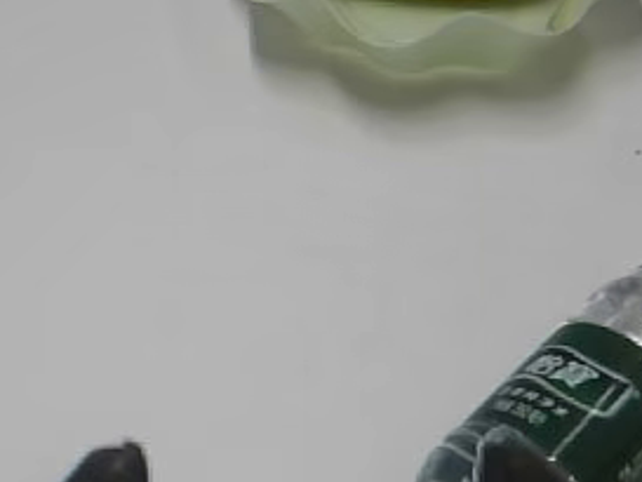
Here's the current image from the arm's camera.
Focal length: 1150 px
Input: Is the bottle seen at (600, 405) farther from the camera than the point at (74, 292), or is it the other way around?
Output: the point at (74, 292)
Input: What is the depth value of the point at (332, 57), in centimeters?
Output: 56.1 cm
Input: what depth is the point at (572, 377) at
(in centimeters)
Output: 36.2 cm
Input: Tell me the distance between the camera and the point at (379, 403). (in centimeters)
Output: 42.3 cm
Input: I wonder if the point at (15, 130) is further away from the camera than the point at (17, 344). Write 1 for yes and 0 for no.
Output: 1
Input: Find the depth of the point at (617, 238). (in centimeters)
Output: 47.9 cm
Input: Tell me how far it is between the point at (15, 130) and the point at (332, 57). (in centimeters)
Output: 15.5 cm
